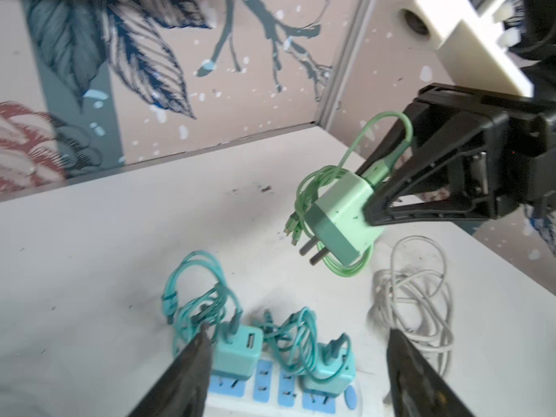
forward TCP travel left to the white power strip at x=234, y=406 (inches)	2.9
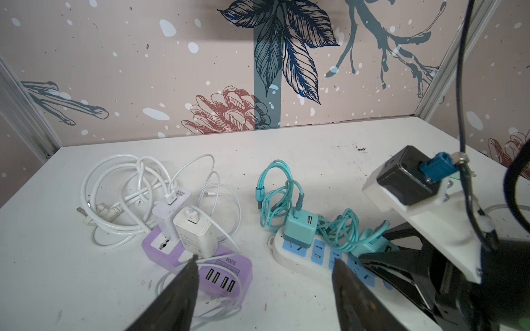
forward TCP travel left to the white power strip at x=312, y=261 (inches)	4.2
